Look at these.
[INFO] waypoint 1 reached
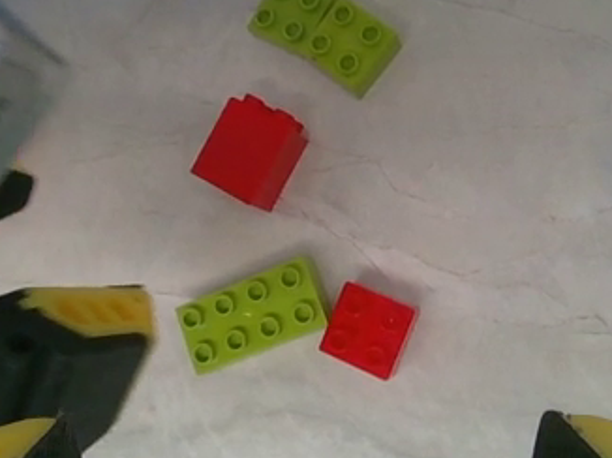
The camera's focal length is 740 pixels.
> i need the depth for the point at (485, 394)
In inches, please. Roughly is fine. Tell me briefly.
12 inches, roughly.
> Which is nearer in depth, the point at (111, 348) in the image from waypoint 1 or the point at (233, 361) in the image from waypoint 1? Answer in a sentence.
That would be the point at (111, 348) in the image from waypoint 1.
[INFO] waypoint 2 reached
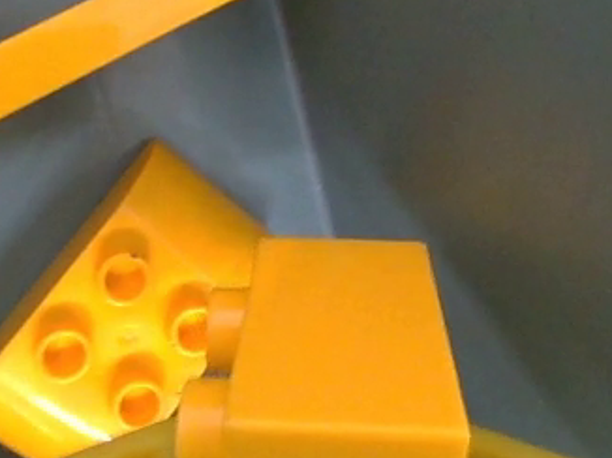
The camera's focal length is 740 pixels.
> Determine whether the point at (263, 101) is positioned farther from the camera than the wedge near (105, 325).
Yes
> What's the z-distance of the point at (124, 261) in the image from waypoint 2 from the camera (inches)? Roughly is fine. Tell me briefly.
5 inches.
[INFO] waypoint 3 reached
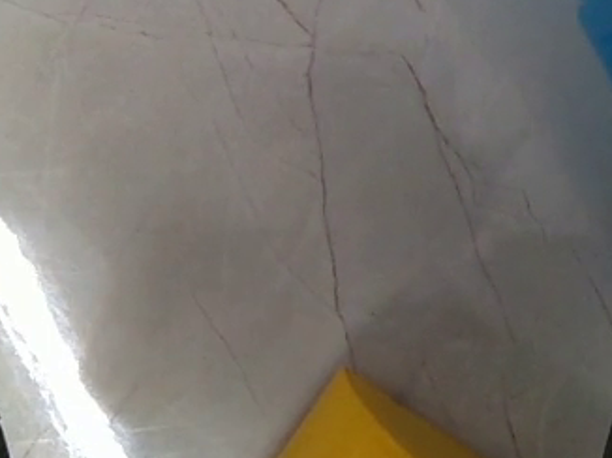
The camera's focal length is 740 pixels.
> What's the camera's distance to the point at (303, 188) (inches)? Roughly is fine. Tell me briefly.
5 inches.
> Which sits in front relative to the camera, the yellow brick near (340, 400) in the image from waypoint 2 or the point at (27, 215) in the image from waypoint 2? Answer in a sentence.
Pretty sure it's the yellow brick near (340, 400) in the image from waypoint 2.
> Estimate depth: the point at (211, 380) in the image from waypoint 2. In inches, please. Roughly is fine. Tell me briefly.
3 inches or so.
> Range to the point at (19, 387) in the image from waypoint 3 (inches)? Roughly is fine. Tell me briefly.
Estimated at 5 inches.
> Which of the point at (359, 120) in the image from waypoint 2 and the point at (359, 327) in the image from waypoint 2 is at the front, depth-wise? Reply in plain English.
The point at (359, 327) in the image from waypoint 2, it seems.
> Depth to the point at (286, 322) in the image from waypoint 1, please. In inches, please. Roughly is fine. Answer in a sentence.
That's 12 inches.
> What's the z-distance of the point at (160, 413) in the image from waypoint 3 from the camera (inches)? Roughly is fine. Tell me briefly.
Depth: 5 inches.
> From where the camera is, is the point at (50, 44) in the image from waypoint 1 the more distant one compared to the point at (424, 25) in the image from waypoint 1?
Yes
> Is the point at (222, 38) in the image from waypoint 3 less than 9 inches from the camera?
Yes
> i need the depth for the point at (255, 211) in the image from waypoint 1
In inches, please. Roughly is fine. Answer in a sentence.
Its depth is about 14 inches.
